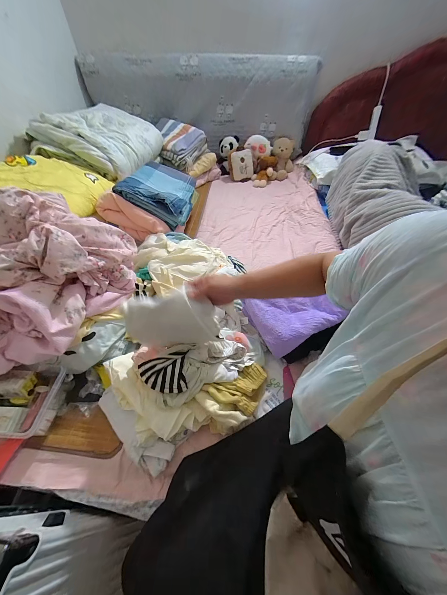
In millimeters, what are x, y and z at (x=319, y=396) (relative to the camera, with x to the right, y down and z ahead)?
(125, 130, 275)

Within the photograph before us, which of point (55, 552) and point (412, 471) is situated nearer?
point (412, 471)

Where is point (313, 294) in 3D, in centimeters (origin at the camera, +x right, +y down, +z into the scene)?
(19.0, -0.6, 44.6)

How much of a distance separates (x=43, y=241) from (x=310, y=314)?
69.5 cm

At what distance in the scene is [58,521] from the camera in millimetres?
342

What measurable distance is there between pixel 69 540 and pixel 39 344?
361 millimetres

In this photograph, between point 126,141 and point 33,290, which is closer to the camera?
point 33,290

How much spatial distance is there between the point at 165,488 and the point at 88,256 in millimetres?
579

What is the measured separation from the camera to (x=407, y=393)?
0.193 meters

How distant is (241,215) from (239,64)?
3.069ft

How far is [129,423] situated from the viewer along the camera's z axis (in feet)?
1.629

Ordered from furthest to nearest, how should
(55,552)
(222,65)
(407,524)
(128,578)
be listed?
(222,65) → (128,578) → (55,552) → (407,524)

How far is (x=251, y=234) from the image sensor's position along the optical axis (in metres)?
1.104

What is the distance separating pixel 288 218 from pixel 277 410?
40.23 inches

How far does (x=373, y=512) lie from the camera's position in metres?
0.194

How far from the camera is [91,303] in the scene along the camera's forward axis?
22.17 inches

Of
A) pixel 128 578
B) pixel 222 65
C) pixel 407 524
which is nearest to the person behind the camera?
pixel 407 524

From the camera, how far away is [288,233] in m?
1.106

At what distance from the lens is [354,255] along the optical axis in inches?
11.27

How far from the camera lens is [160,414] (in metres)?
0.477

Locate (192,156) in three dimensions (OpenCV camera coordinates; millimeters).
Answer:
(-196, -902, 1350)

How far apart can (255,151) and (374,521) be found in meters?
1.762
